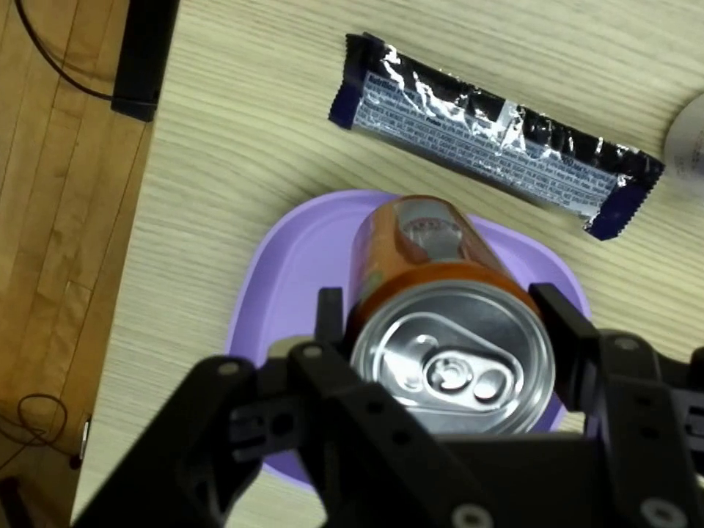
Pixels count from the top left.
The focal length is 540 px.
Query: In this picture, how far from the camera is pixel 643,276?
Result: 29.6 centimeters
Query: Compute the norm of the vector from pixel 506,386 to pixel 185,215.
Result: 21.4 centimeters
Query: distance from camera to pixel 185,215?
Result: 29.8 centimeters
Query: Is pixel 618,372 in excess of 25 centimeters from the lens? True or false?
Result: false
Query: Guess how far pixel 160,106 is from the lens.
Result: 28.0 centimeters
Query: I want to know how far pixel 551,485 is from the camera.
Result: 8.4 centimeters
